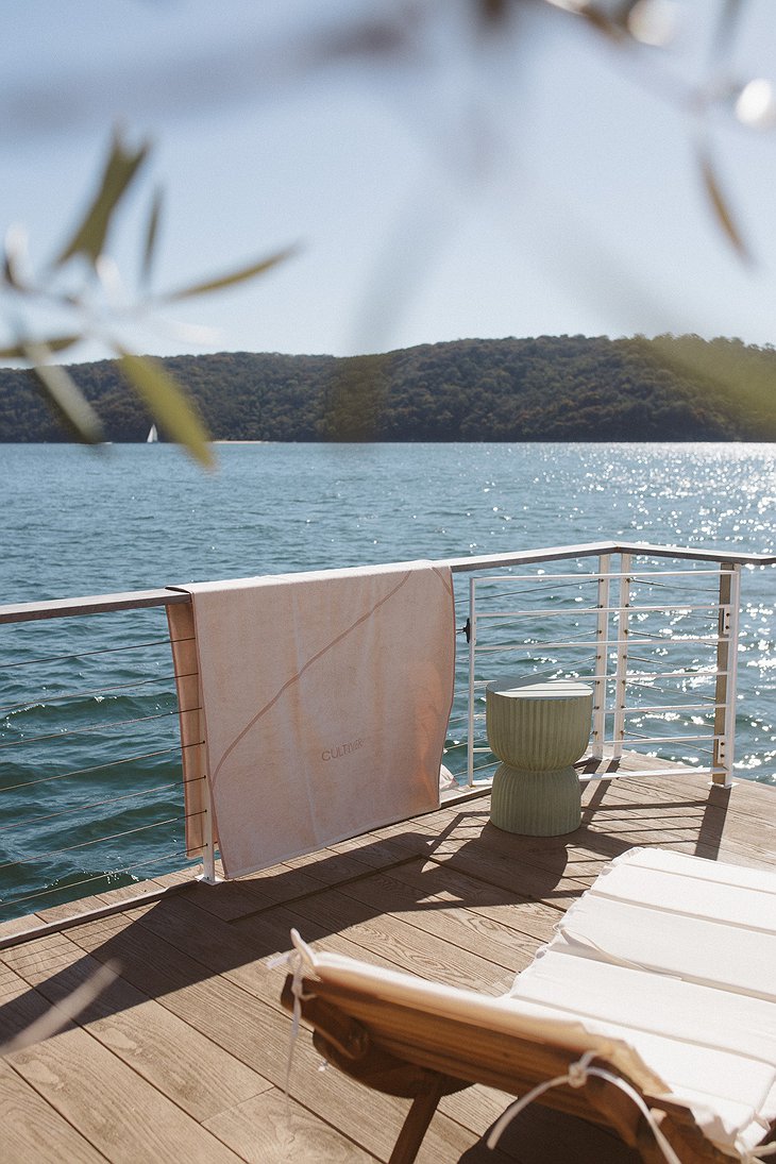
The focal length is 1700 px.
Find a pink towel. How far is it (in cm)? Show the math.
Pixel: (316, 705)
Opposite edges: (220, 848), (414, 562)
Apparent size = √((414 − 220)² + (848 − 562)²) = 346 px
Physical size ≈ 100.4 cm
Depth = focal length × physical size / apparent size = 1700 × 100.4 / 346 = 493.3 cm
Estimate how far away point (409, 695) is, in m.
5.253
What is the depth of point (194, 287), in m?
2.004
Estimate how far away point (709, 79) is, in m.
1.993
